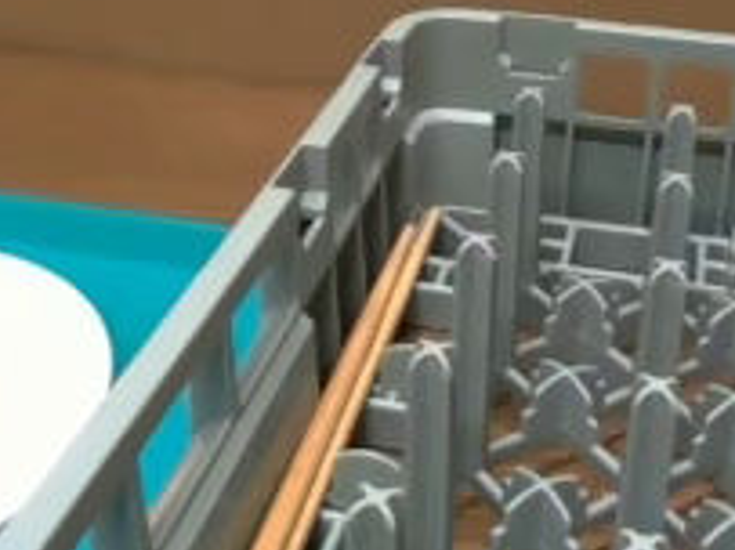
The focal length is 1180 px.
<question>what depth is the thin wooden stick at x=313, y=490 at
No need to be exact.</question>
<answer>Roughly 13 inches.</answer>
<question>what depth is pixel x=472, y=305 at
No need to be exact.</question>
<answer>Roughly 14 inches.</answer>
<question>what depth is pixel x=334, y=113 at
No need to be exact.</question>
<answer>Roughly 14 inches.</answer>
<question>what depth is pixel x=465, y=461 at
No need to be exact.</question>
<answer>Roughly 14 inches.</answer>
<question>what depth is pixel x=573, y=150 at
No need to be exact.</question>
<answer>Roughly 18 inches.</answer>
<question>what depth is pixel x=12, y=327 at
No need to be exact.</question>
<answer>Roughly 16 inches.</answer>
